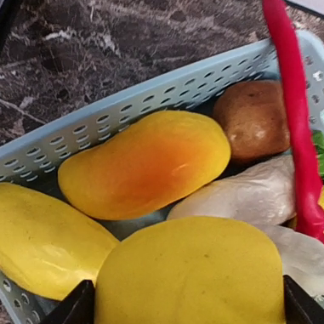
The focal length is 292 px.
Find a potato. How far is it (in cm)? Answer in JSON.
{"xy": [254, 117], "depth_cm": 21.1}
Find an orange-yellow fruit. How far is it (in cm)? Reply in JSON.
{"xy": [145, 162], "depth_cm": 17.6}
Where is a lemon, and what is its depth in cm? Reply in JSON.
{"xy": [192, 275], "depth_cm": 7.6}
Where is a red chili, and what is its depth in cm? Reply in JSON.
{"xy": [293, 105], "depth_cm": 18.0}
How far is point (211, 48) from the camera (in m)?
0.282
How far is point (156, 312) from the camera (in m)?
0.070
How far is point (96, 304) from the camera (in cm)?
8.2
